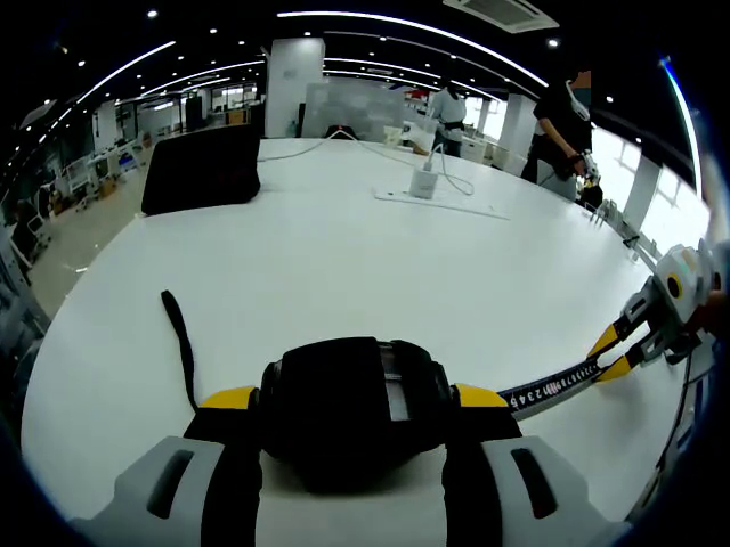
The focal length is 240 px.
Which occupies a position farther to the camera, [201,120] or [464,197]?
[201,120]

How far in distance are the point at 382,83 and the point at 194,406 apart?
265.15 inches

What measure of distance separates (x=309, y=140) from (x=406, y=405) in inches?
38.36

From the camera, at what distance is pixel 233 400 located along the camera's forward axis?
0.079 metres

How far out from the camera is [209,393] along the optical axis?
0.135 metres

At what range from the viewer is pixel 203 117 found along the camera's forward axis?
138.70 inches

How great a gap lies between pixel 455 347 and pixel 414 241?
0.167m

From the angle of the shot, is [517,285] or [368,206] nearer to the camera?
[517,285]

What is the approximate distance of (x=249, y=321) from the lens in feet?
0.628

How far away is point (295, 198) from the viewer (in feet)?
1.258

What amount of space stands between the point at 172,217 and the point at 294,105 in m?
4.947

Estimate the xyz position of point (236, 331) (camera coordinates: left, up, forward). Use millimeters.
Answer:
(104, -46, 182)

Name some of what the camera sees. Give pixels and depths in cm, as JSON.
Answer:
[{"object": "tape measure", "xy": [354, 410], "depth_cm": 7.0}]

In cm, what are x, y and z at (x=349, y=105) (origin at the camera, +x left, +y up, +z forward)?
(4.2, 78.3, 89.5)

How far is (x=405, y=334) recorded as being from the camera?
7.90 inches

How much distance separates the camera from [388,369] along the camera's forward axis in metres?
0.085

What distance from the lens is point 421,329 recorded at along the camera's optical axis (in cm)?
20.6

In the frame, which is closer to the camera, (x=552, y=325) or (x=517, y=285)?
(x=552, y=325)
